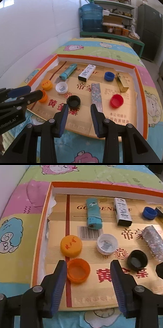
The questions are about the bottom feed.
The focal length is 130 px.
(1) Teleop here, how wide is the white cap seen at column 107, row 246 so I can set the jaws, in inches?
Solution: around 1.2 in
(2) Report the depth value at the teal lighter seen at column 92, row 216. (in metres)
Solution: around 0.215 m
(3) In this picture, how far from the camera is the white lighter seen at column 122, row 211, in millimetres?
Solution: around 236 mm
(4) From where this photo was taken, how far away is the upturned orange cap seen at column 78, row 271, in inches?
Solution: around 6.3 in
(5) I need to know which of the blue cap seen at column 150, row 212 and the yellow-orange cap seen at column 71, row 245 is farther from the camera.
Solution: the blue cap
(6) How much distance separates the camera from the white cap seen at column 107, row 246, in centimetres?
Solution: around 18.8 cm
